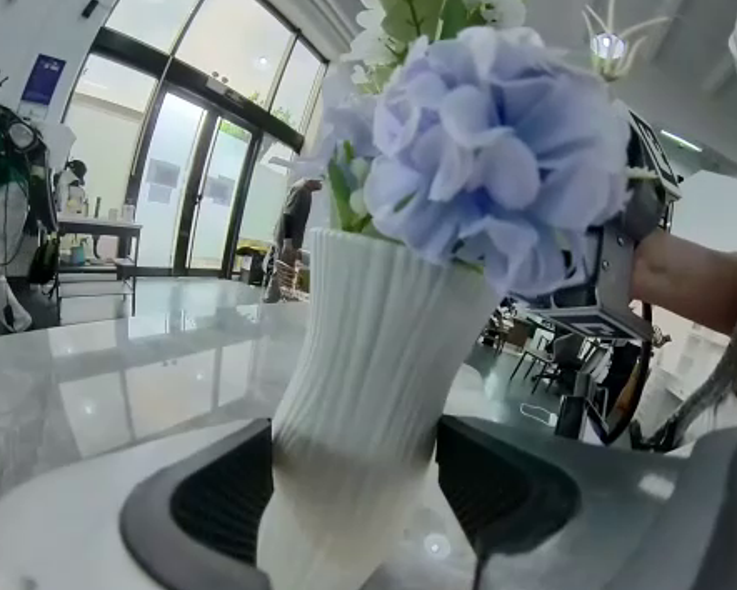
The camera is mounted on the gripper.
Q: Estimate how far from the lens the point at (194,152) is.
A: 2538 mm
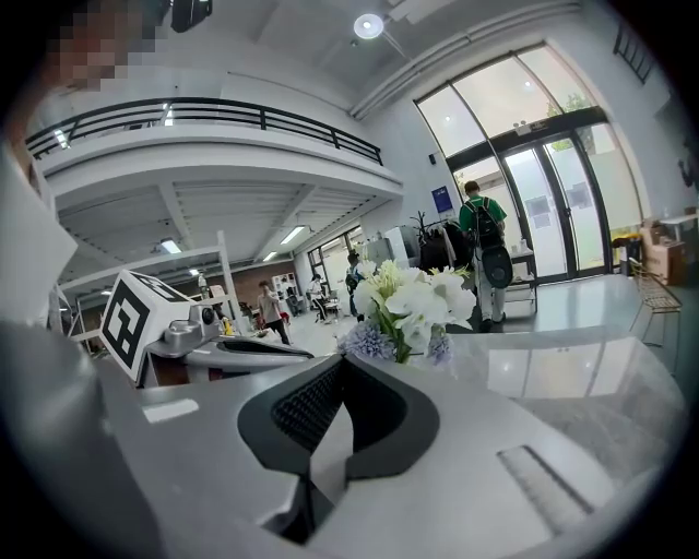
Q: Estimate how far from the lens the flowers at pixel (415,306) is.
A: 155 mm
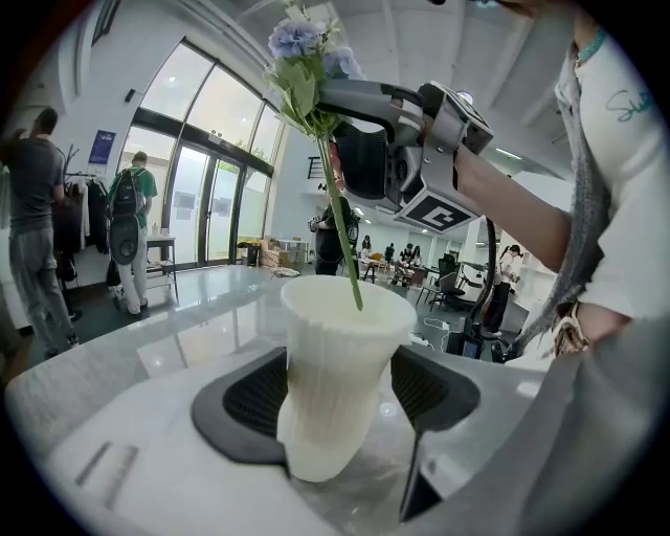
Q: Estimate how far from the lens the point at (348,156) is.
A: 132 mm
